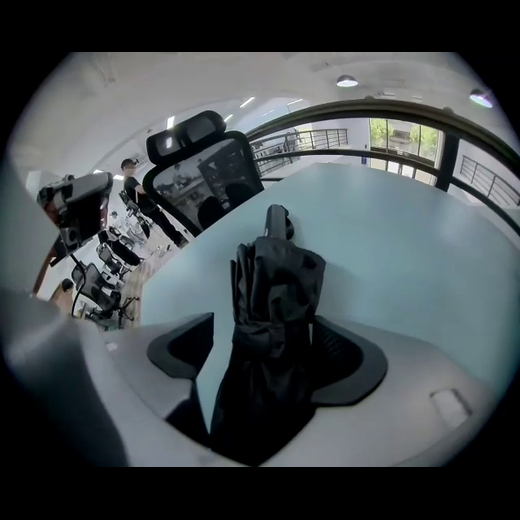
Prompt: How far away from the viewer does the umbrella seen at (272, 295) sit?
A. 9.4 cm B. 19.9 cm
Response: A

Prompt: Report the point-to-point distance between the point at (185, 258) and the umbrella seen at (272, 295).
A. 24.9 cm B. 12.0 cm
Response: A

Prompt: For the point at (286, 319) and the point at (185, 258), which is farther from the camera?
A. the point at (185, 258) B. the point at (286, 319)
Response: A

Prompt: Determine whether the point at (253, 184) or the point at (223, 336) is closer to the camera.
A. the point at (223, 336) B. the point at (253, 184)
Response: A

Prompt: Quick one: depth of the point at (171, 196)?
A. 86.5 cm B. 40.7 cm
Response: B

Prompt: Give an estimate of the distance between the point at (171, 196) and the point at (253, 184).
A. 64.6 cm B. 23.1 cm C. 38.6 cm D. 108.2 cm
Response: C

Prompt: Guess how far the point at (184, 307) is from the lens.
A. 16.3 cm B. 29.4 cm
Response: A

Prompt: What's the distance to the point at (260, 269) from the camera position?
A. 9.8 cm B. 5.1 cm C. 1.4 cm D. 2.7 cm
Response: A

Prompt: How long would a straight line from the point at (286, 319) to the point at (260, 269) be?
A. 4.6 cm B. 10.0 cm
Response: A

